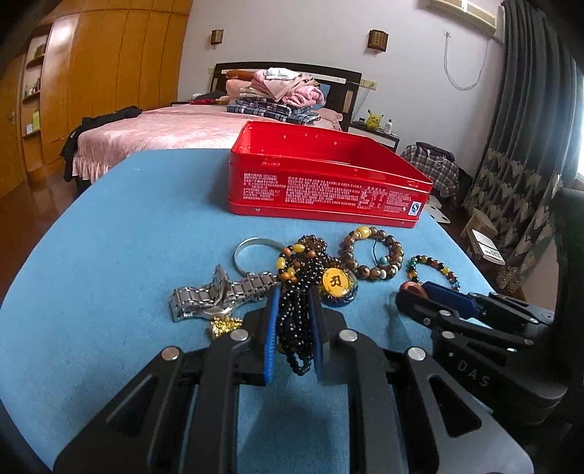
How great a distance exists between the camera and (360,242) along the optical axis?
227mm

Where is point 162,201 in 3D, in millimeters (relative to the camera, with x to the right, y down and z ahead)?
(-159, -47, 238)

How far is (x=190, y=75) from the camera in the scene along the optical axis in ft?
8.204

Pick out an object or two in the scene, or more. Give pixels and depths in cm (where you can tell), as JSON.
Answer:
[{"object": "steel watch", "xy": [204, 295], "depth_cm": 13.6}, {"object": "silver bangle", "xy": [252, 243]}, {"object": "yellow oval pendant", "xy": [335, 283], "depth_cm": 16.8}]

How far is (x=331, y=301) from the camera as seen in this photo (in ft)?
0.521

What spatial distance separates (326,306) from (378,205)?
14.7cm

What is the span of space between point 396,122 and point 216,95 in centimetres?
204.6

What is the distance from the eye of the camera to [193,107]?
166.9 cm

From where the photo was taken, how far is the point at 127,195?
23.7cm

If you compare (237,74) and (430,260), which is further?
(237,74)

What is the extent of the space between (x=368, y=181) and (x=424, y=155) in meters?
2.062

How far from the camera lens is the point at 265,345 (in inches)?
2.70

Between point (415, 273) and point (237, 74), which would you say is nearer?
point (415, 273)

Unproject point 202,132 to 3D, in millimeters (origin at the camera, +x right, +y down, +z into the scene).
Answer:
(-353, -412, 742)

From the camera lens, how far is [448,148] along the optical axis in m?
1.836

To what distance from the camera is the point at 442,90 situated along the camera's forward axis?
5.064ft

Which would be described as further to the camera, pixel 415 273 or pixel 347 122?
pixel 347 122

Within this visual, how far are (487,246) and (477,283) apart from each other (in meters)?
1.049
